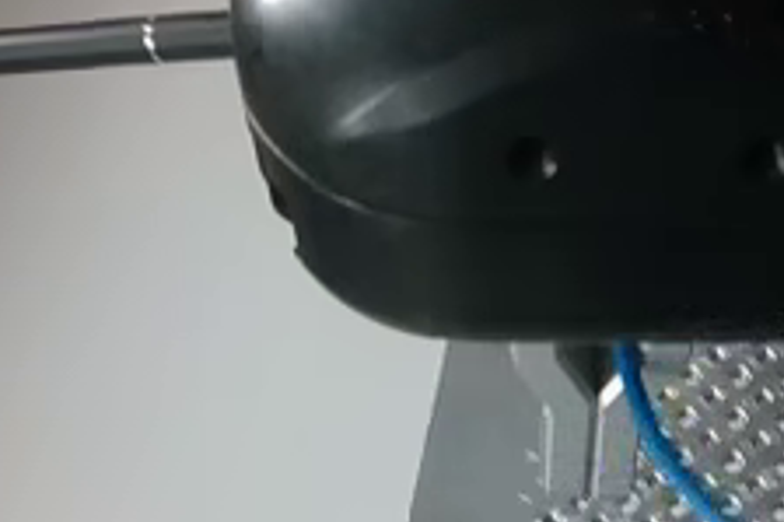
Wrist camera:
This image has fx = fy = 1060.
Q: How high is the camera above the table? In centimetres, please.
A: 38.8 cm
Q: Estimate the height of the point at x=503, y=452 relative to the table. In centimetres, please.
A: 0.0 cm
